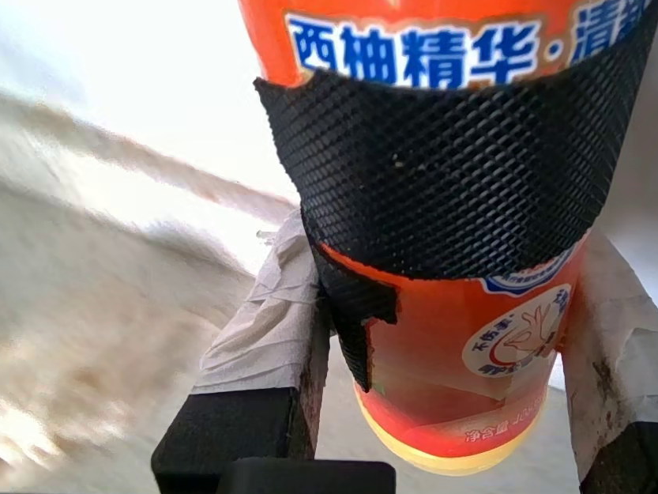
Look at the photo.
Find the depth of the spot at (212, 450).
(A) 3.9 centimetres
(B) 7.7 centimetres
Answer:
B
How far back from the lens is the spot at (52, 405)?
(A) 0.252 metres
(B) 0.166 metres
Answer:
B
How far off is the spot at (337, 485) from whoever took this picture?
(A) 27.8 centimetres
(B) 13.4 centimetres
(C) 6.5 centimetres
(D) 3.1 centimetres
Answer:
C
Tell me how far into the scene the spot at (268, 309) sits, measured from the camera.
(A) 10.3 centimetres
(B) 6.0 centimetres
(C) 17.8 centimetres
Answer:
A
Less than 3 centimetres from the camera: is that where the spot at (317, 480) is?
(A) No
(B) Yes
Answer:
A
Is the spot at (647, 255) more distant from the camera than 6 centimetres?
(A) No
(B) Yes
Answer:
B
